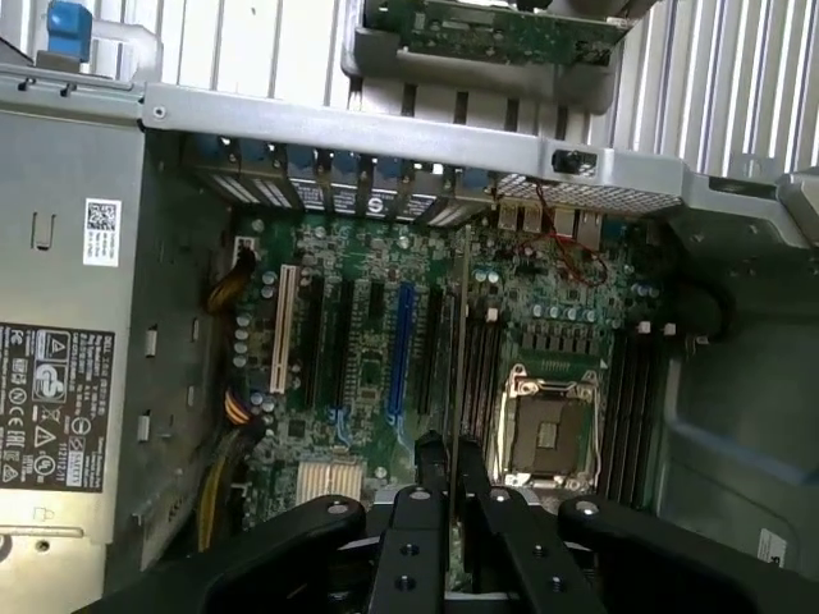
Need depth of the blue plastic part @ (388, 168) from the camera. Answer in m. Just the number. 0.23
